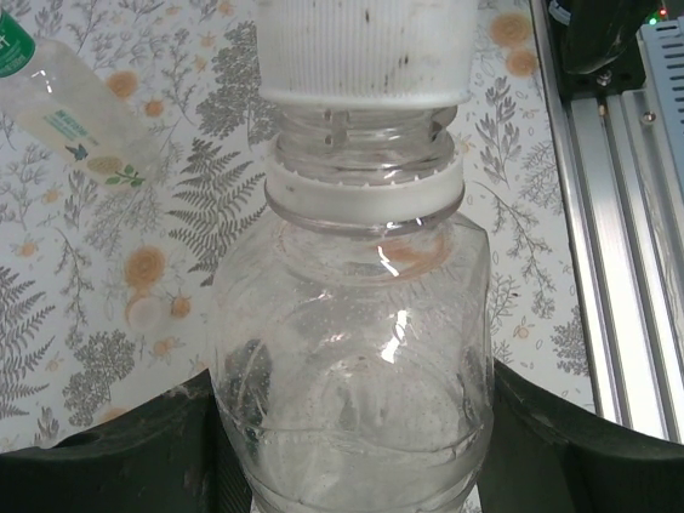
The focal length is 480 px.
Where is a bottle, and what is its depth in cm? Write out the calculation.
Pixel: (46, 90)
Edge pixels: (25, 129), (87, 66)
Size in the image = sqrt((87 - 25)**2 + (129 - 66)**2) = 88 px
True size ~ 6.8 cm
Distance = focal length * true size / size in the image = 480 * 6.8 / 88 = 37.1 cm
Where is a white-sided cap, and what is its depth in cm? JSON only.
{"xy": [343, 73], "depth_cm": 5.6}
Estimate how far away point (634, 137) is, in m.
0.398
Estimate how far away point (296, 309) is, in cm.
8.3
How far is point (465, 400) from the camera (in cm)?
8.6
